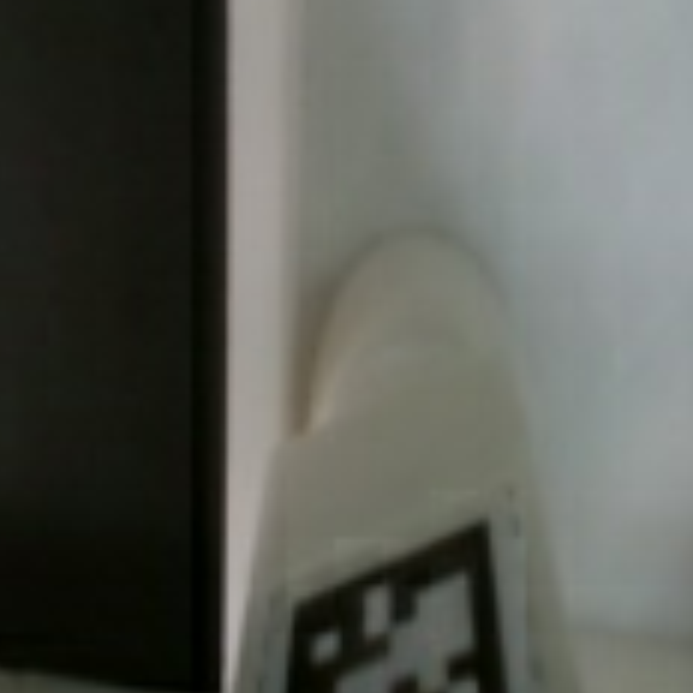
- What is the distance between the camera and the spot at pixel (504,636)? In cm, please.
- 8.3 centimeters
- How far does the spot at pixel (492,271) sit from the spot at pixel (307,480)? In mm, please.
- 43 millimeters
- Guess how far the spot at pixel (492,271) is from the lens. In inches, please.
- 5.6 inches
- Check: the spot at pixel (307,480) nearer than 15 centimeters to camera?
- Yep
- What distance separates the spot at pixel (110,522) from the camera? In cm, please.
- 15.5 centimeters
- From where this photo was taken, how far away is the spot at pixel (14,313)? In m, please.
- 0.149 meters
